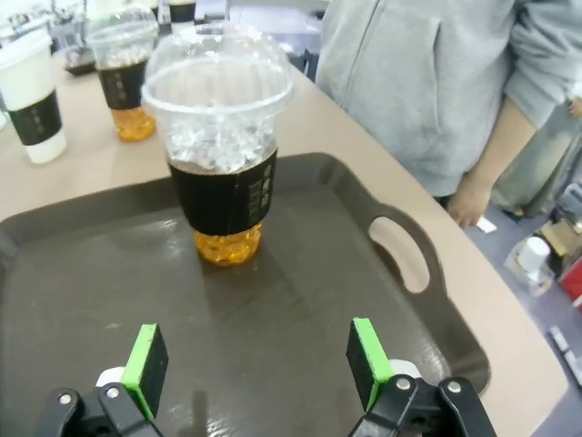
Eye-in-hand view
Compute the depth difference, the surface at (443, 155) minus the surface at (233, 222).
Answer:
25.8 centimeters.
What distance is the surface at (170, 71) from the camera at?
Answer:
15.2 centimeters.
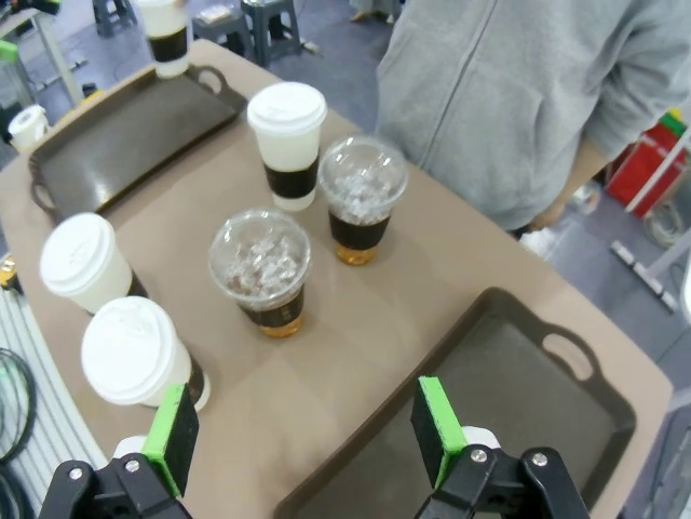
Compute the depth difference, the surface at (621, 304) minus the surface at (338, 218).
Answer:
107.2 centimeters.
What distance is the surface at (104, 47) from the camera at?
Answer:
239.9 centimeters.
